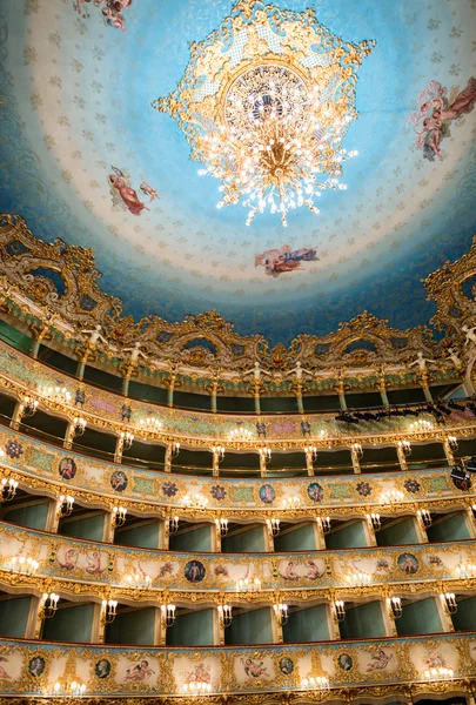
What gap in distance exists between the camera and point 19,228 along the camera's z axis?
702 inches

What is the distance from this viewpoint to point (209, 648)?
14367 millimetres

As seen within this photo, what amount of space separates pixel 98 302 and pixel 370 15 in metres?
12.9

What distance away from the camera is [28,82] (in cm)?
1603

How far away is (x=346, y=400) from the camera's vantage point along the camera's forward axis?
22156mm

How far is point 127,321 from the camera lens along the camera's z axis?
815 inches

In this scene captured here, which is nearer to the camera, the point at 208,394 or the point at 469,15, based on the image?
the point at 469,15

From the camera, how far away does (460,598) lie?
55.7 ft

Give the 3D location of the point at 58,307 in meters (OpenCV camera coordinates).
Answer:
(-6.33, -1.59, 19.06)

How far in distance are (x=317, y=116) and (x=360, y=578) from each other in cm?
1483

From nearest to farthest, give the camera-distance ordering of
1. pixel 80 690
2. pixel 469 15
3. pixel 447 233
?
pixel 80 690 → pixel 469 15 → pixel 447 233

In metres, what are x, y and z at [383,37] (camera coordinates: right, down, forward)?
(4.54, -9.82, 16.86)

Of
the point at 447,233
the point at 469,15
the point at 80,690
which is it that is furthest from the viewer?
the point at 447,233

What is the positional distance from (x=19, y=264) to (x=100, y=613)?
11198mm

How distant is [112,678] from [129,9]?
18.1 meters

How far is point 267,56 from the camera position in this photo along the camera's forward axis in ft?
58.0

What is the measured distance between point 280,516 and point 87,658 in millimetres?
7220

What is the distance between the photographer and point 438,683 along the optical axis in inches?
561

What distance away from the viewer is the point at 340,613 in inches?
657

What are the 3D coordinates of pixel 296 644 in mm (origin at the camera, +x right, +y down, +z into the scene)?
(1609, 7997, 14828)

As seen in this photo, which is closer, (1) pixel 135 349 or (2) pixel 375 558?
(2) pixel 375 558

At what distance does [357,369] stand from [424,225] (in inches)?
245

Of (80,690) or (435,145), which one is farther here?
(435,145)
